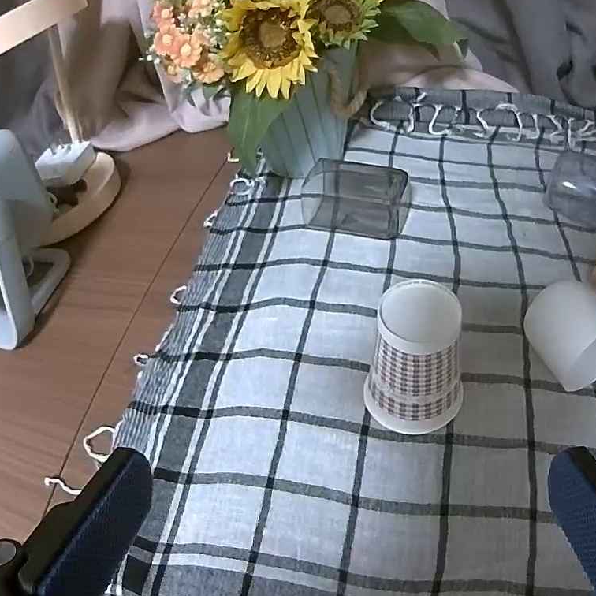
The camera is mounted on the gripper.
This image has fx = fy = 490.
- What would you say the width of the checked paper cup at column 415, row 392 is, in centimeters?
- 5.2 cm
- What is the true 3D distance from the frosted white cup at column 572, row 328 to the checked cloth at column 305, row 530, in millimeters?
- 224 mm
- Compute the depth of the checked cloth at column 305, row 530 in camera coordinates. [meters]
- 0.287 m
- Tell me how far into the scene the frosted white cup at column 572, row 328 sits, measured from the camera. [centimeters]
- 31.0 cm
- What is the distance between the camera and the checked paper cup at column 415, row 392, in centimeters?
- 30.0 cm
